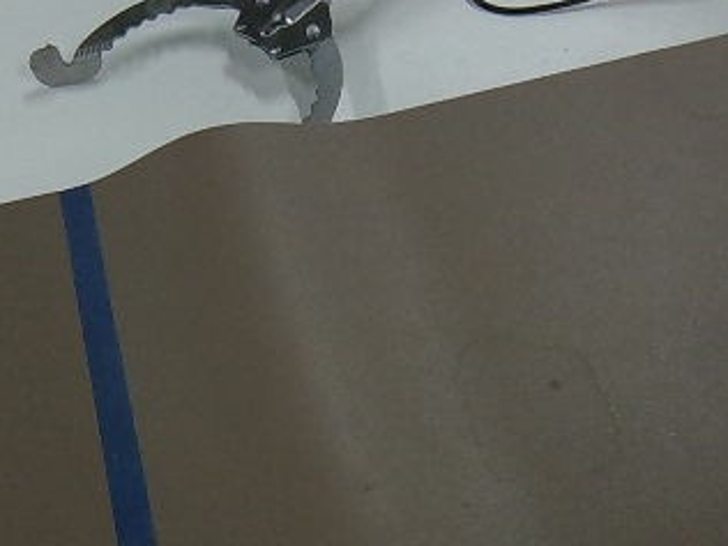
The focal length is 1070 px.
Let me know the depth of pixel 540,438.
Measured from the camera, pixel 540,438 is 28.8 centimeters away.

How far away does pixel 206,104 sit from the point where this was shot?
The image puts pixel 206,104 at a depth of 52.3 centimeters.

Which sits closer to the camera, pixel 385,185 or pixel 247,429, in this frame?
Between pixel 385,185 and pixel 247,429, the one closer to the camera is pixel 247,429.

checking depth order, pixel 330,84 or pixel 459,351 nearer the camera?
Depth-wise, of pixel 330,84 and pixel 459,351, the nearer is pixel 459,351.

